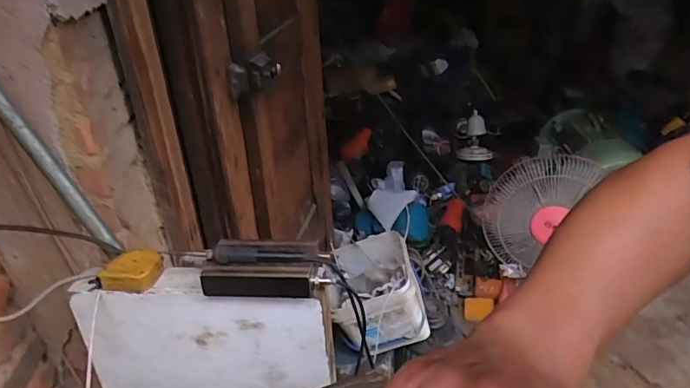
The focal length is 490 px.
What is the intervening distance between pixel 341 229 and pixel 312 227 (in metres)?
0.370

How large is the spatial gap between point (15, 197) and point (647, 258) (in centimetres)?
80.5

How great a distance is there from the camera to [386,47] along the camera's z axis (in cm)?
268.1

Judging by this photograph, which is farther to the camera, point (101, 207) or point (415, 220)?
point (415, 220)

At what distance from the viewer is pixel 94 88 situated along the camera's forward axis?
0.751 metres

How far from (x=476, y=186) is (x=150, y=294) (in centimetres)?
166.3

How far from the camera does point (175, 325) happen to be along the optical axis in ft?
2.222

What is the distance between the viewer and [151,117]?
2.882ft

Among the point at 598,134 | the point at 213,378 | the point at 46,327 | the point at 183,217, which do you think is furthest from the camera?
the point at 598,134

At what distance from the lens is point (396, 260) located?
1282 millimetres

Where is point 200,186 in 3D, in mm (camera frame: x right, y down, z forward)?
(-302, -16, 1015)

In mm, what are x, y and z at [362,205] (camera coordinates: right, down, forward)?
(73, 48, 2065)

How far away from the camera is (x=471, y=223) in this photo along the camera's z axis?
2006 mm

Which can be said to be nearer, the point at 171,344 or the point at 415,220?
the point at 171,344

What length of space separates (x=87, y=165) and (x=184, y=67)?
0.945ft

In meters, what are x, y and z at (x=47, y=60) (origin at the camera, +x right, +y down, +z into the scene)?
(-0.400, -0.179, 0.649)

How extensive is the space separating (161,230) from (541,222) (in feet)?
3.608

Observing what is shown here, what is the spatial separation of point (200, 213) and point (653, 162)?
0.868 m

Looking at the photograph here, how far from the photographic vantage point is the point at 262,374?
71.4cm

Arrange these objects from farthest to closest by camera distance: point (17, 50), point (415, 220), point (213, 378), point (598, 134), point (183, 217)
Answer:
1. point (598, 134)
2. point (415, 220)
3. point (183, 217)
4. point (213, 378)
5. point (17, 50)

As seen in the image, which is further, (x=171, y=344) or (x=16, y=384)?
(x=16, y=384)

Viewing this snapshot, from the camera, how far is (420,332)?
1198 mm

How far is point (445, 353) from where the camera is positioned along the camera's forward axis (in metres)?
0.238
